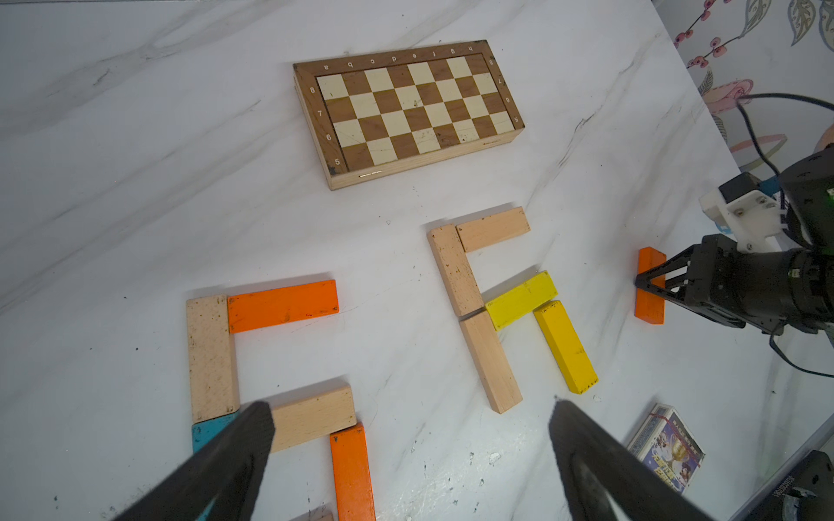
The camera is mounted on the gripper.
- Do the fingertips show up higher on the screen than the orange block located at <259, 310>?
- no
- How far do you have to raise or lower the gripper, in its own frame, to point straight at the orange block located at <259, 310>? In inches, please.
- down by 2.6 inches
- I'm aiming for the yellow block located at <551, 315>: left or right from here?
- right
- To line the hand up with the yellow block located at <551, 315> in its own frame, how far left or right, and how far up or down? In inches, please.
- right by 6.0 inches, then down by 4.5 inches
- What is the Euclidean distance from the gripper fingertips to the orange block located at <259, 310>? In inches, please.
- ~8.0 inches
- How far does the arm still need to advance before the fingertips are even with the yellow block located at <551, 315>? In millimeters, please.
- ~197 millimeters
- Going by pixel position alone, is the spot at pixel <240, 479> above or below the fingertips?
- below
